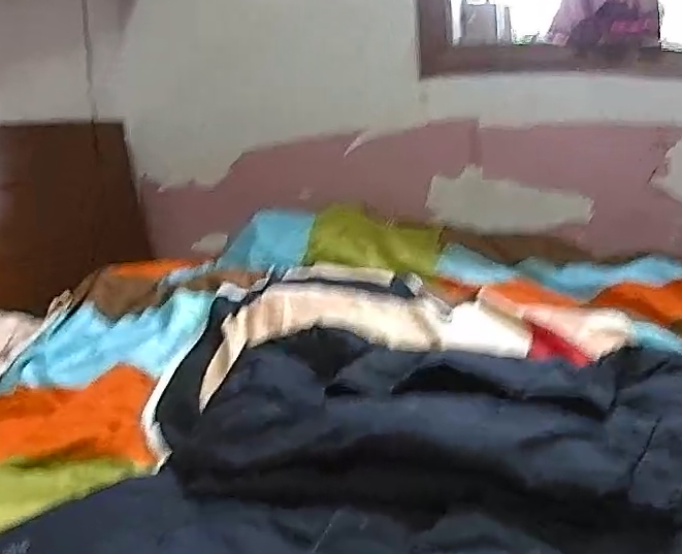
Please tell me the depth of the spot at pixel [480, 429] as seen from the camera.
41.6 centimetres

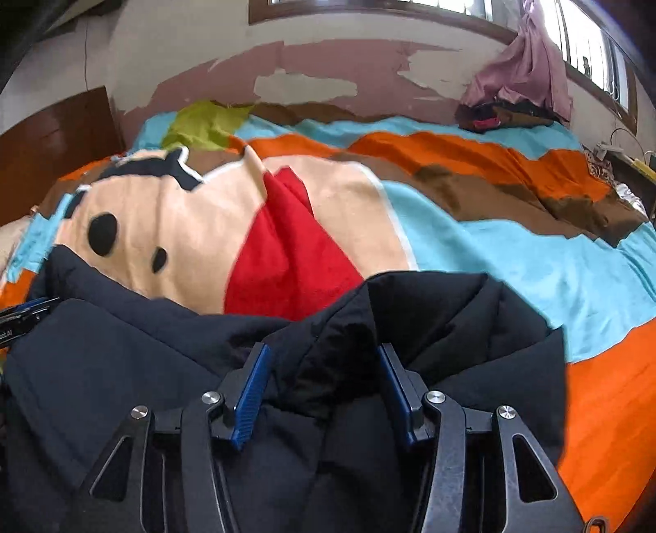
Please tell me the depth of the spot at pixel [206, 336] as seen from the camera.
13.0 centimetres

